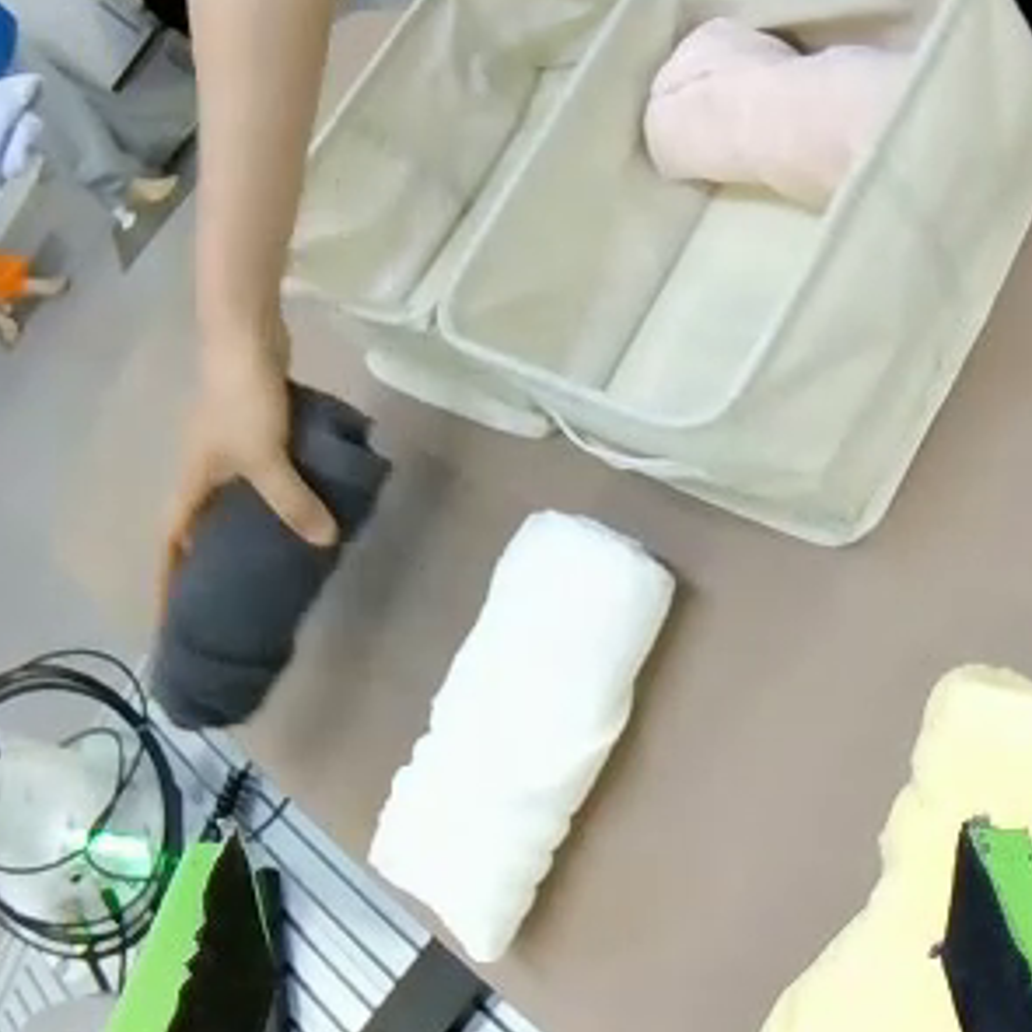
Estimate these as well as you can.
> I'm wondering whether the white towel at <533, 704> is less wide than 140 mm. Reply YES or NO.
YES
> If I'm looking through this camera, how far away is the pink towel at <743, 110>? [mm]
approx. 665 mm
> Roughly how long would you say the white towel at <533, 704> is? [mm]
approx. 207 mm
